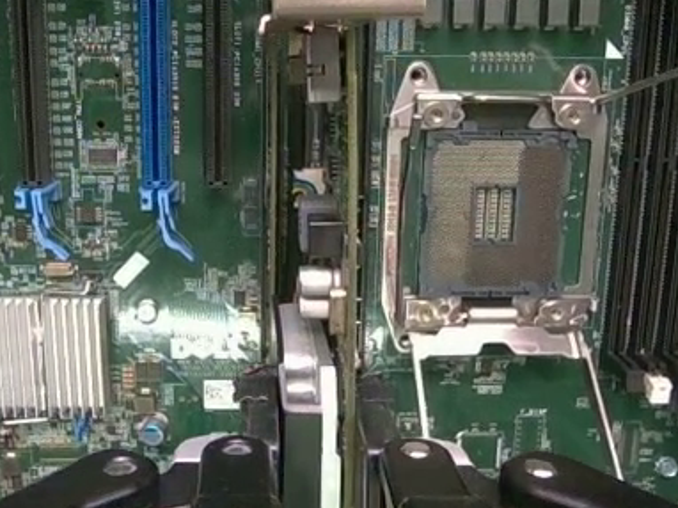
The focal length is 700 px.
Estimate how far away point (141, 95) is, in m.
0.23
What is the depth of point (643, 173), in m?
0.24
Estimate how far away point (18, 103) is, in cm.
23.2
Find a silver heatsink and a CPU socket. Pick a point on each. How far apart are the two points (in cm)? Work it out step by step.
Silver heatsink: pixel (39, 345), depth ~ 24.3 cm
CPU socket: pixel (492, 173), depth ~ 24.0 cm
Gap across the image ~ 16.8 cm
Depth gap = 24.3 - 24.0 = 0.3 cm
Straight-line distance = sqrt(gap across the image**2 + depth gap**2) = sqrt(16.8**2 + 0.3**2) = 16.8 cm
